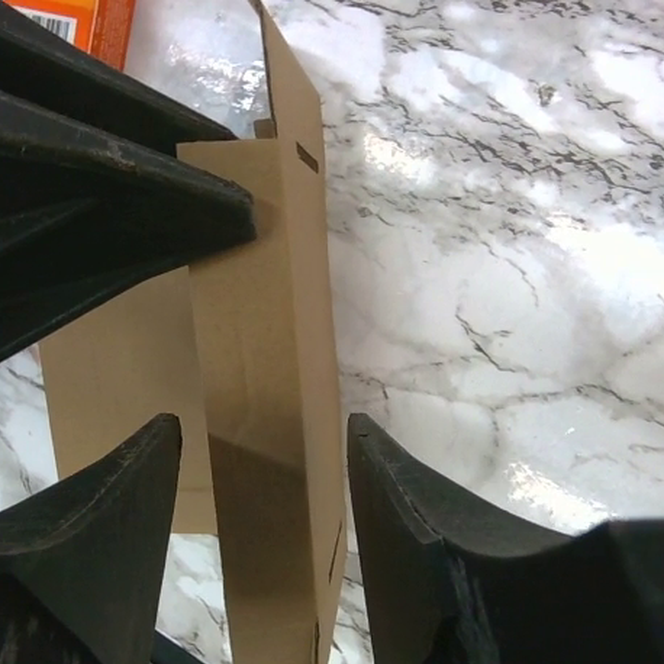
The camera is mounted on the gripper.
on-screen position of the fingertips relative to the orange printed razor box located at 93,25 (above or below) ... below
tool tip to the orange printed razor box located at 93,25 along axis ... 137 millimetres
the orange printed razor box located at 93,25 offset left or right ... left 61 millimetres
